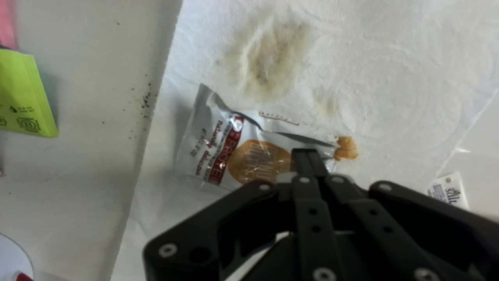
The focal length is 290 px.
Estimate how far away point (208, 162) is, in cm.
17.1
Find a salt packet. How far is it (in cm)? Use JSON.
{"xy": [450, 191], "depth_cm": 18.7}
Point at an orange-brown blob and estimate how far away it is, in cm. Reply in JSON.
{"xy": [346, 148], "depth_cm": 17.8}
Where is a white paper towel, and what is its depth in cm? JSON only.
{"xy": [393, 73], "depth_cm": 16.7}
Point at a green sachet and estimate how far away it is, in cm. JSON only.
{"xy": [25, 93], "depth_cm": 16.7}
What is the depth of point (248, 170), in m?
0.17
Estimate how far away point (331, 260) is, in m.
0.07
